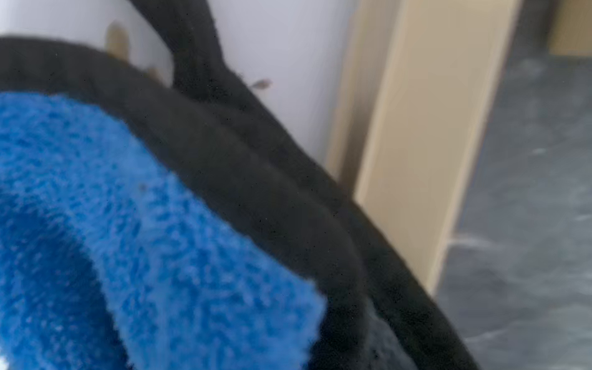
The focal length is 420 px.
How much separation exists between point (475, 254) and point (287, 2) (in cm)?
6.9

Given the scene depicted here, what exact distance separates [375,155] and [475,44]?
25mm

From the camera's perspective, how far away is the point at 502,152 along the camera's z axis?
10.4 cm

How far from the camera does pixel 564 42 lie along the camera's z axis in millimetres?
98

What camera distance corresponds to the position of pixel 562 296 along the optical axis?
11.0 cm

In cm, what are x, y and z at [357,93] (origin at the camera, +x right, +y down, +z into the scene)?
(1.2, -1.8, 9.7)

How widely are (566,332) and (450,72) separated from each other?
2.58 inches

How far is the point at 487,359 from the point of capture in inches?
4.44

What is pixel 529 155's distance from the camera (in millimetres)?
104

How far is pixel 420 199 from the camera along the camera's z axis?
0.309ft

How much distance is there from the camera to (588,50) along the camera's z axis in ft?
0.312

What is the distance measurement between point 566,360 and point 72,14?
0.464 feet

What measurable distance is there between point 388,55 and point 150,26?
0.053 m

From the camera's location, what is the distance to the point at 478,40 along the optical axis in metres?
0.086

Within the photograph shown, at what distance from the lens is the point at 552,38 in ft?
0.328

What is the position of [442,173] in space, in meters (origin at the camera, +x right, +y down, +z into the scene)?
(0.028, -0.002, 0.092)

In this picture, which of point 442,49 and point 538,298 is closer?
point 442,49

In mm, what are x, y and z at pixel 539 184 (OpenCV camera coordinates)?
(51, 0, 106)

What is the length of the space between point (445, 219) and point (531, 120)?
1.11 inches
